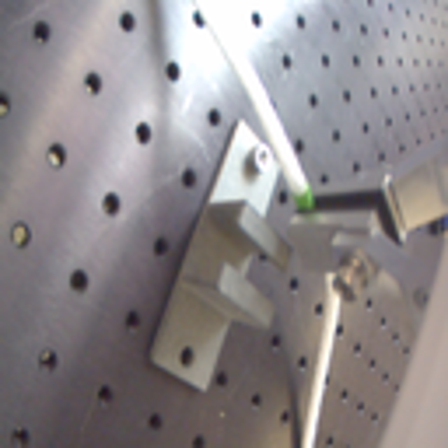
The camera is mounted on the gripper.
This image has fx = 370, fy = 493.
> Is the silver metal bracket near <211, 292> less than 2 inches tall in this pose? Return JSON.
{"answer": true}
